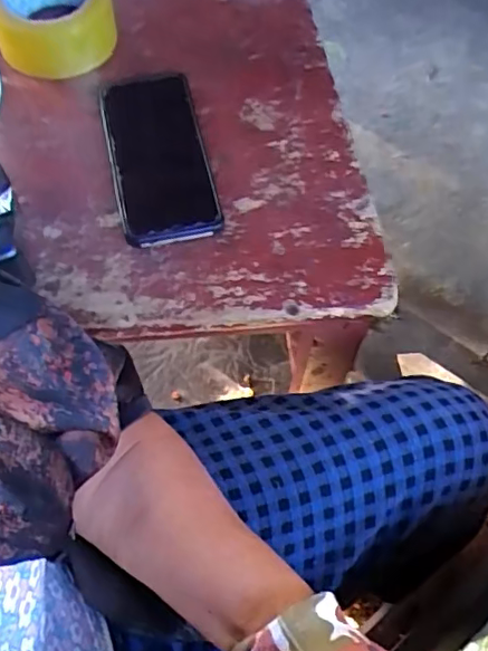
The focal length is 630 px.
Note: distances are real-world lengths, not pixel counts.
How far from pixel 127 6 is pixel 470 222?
0.837 meters

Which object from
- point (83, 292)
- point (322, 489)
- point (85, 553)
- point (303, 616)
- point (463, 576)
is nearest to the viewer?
point (303, 616)

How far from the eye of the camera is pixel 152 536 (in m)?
0.319

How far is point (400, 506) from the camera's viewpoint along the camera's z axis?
1.322 ft

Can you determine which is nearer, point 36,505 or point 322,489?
point 36,505

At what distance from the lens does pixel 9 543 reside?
272 millimetres

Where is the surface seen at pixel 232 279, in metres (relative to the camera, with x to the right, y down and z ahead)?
(-0.009, -0.035, 0.483)

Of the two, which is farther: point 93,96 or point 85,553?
point 93,96

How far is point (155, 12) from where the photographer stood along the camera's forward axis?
2.025ft

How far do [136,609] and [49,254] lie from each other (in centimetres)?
26.8

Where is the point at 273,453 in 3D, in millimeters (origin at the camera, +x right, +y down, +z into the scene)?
(19, 85, 413)

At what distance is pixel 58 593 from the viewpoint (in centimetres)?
35.2

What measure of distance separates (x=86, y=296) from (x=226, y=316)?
10.4 centimetres

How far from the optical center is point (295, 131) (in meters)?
0.562

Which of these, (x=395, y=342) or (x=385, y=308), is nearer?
(x=385, y=308)

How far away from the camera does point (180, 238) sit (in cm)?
49.6

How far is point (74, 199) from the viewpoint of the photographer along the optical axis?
0.514 metres

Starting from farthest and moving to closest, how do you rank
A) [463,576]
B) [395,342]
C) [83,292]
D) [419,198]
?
[419,198] → [395,342] → [463,576] → [83,292]

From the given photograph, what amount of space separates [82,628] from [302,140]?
0.420m

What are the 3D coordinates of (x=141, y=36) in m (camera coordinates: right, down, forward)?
(-0.097, -0.274, 0.607)

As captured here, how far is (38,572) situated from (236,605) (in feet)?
0.315

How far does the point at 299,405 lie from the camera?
1.456 feet

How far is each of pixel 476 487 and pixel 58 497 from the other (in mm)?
269
